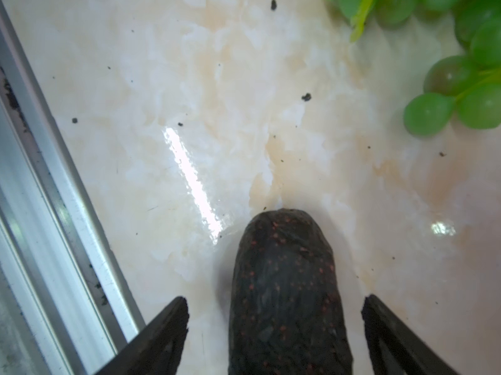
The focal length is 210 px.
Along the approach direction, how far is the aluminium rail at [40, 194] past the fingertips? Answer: 4.3 centimetres.
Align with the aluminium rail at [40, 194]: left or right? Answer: Left.
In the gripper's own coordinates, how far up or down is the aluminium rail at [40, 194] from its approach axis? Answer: Up by 3.0 centimetres.
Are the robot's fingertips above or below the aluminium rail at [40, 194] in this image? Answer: Below.
